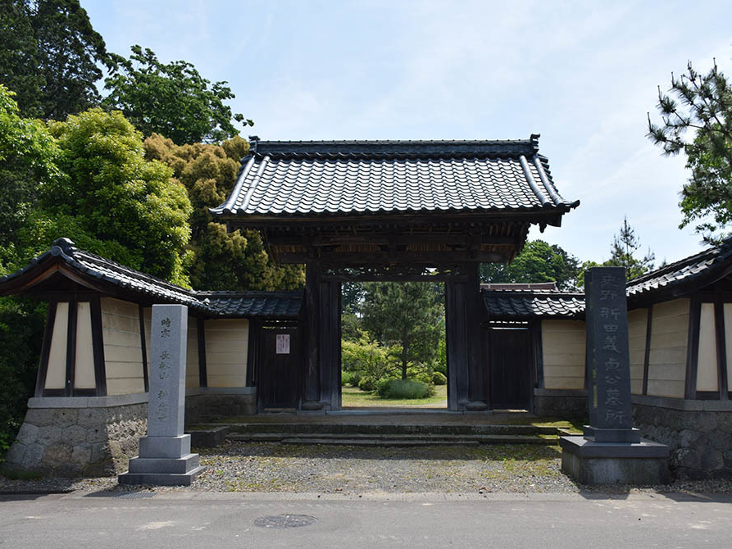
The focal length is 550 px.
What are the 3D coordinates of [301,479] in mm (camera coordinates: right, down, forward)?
(-923, 2935, 7947)

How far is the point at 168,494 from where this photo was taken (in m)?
7.25

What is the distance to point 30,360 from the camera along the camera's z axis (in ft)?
29.1

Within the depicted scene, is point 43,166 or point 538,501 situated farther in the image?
point 43,166

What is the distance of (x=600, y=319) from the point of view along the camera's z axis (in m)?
8.27

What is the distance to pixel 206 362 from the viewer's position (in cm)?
1264

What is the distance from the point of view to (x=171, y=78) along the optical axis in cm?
3390

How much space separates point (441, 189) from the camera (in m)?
12.2

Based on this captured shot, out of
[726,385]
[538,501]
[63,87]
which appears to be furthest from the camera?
[63,87]

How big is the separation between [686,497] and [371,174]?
927cm

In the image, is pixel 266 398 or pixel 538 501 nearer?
pixel 538 501

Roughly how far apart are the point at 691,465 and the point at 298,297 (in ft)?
27.8

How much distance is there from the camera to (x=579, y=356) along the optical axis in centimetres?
1218

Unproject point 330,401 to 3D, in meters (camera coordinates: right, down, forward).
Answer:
(-0.79, 2.86, 12.45)

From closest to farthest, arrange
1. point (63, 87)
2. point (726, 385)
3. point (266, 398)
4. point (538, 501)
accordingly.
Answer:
point (538, 501) < point (726, 385) < point (266, 398) < point (63, 87)

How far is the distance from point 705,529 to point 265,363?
31.4 ft

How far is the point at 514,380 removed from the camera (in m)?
12.9

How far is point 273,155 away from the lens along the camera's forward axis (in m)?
14.4

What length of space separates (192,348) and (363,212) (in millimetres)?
4834

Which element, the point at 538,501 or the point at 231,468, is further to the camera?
the point at 231,468

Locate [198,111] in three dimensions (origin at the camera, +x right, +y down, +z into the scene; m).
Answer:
(-9.88, -9.67, 33.03)

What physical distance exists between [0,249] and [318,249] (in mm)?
8702

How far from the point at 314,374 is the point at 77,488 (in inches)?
222
